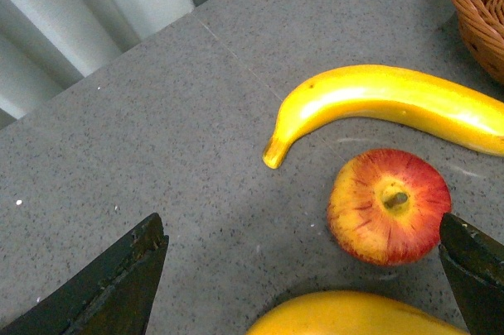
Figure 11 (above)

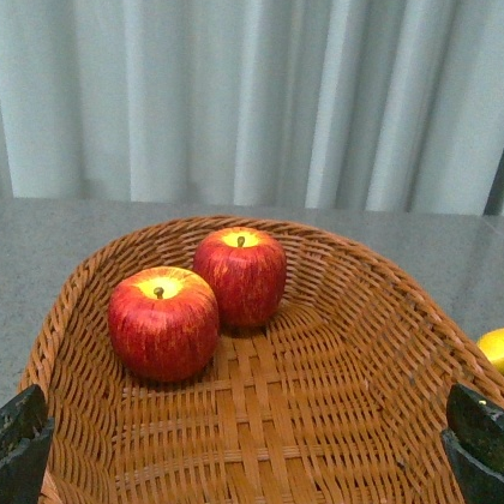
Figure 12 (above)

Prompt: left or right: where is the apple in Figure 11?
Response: right

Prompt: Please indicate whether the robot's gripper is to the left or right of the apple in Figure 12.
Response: right

